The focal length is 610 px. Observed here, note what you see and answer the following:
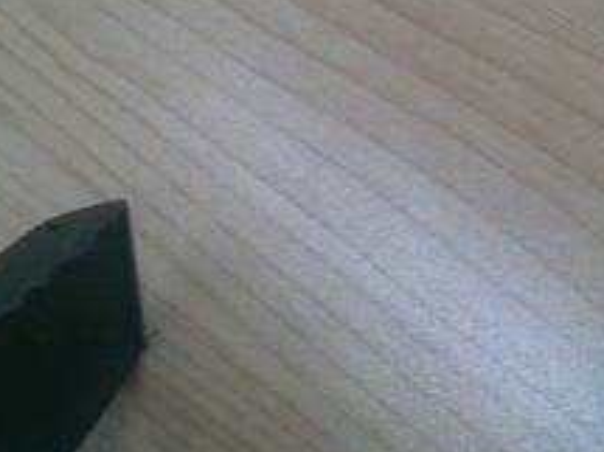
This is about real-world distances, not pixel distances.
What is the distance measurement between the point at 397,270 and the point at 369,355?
0.047ft

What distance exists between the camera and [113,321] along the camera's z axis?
81mm

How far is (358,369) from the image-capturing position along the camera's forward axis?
0.10m

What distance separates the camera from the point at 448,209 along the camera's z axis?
0.10 m

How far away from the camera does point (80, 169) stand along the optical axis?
115 mm

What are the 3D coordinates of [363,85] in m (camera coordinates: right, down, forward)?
(0.012, -0.027, 0.115)

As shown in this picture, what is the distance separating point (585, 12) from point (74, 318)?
0.11 metres

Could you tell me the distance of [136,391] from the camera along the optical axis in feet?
0.33

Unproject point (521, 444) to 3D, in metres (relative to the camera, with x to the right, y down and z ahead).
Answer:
(0.033, 0.032, 0.089)

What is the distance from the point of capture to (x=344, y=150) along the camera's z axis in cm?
11.0

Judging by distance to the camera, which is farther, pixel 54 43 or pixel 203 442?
pixel 54 43

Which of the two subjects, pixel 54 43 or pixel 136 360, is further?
pixel 54 43

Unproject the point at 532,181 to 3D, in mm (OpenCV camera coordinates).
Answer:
(41, -8, 104)

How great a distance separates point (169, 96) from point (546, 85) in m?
0.07

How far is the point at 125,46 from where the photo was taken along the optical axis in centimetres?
12.5

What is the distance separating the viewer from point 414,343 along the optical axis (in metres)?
0.10

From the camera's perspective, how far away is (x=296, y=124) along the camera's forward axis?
0.373ft

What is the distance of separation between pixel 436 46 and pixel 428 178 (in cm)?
2.9

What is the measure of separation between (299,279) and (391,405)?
25 mm

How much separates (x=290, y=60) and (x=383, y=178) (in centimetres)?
3.2
